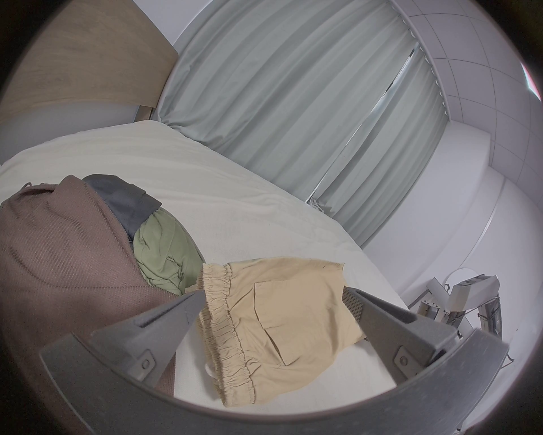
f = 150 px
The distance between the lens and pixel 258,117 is 36.2 inches.
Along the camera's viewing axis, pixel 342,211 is 62.7 inches out.
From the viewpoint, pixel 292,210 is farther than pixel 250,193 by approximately 7.4 inches.
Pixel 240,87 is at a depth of 29.9 inches.
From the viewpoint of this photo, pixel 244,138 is 38.2 inches away.
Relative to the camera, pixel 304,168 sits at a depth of 47.4 inches.
